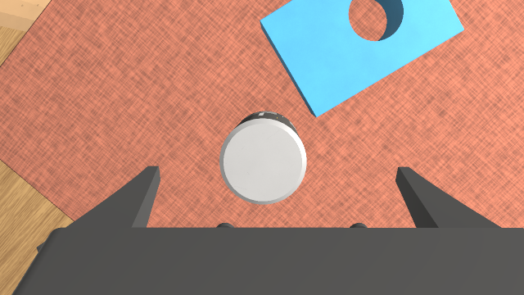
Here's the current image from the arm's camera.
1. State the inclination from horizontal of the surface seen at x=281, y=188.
0 degrees.
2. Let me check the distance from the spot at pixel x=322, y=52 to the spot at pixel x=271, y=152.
0.110 m.
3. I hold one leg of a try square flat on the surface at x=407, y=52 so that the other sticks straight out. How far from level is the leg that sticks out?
90 degrees.
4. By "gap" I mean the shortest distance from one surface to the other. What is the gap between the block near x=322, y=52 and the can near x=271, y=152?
0.023 m.
